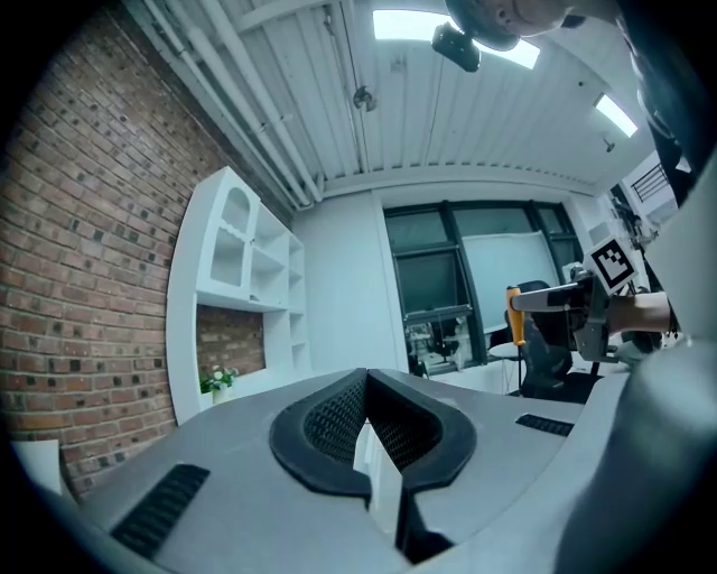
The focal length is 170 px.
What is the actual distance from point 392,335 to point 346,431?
5.300 ft

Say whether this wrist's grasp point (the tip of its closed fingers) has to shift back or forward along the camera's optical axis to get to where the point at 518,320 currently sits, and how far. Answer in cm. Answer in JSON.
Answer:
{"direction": "forward", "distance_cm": 9.5}

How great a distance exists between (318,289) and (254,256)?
2.851ft

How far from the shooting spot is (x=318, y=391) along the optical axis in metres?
0.075

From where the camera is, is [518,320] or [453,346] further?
[453,346]

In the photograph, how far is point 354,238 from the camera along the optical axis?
1888 mm

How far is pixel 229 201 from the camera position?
2.320ft

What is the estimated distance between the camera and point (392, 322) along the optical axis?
5.382 ft

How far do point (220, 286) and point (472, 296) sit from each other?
7.484 ft

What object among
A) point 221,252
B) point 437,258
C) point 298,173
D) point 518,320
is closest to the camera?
point 518,320

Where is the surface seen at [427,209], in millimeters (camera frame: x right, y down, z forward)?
(931, -1095, 2222)

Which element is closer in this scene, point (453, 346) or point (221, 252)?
point (221, 252)

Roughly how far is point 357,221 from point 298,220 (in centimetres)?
77.8

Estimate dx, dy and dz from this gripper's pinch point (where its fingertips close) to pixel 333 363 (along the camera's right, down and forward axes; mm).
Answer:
(-299, 731, 1471)

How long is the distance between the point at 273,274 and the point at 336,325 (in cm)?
79.4

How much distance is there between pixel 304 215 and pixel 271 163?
0.821 m

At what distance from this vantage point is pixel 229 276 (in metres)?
0.703

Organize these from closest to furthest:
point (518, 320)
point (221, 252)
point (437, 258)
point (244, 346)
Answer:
1. point (518, 320)
2. point (221, 252)
3. point (244, 346)
4. point (437, 258)

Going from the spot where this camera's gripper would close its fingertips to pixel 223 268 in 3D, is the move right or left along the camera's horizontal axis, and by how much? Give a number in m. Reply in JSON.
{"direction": "left", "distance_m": 0.685}

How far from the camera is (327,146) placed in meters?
1.532

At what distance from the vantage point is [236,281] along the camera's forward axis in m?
0.715

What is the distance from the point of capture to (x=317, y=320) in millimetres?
1693

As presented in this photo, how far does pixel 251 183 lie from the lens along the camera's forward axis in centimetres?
123.8

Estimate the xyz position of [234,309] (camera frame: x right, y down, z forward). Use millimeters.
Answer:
(-870, 169, 985)

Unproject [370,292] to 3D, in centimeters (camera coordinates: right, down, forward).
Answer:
(8.0, 7.1, 173.0)

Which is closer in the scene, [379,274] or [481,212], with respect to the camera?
[379,274]

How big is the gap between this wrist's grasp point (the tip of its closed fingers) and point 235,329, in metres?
1.241
